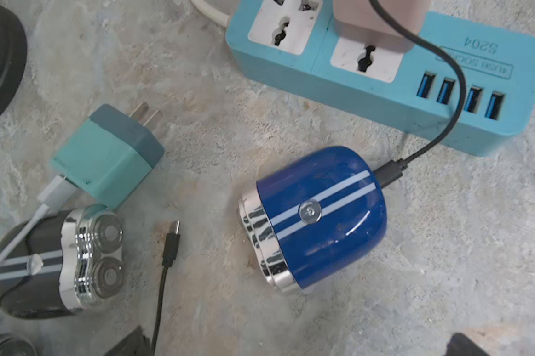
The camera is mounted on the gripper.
distance from camera to the teal power strip located at x=502, y=59: 14.5 cm
the blue shaver located at x=312, y=211 up/down offset (gripper frame): up: 0.6 cm
range to the blue shaver located at x=312, y=211: 14.5 cm
the teal adapter located at x=112, y=150 left or right of hand: left
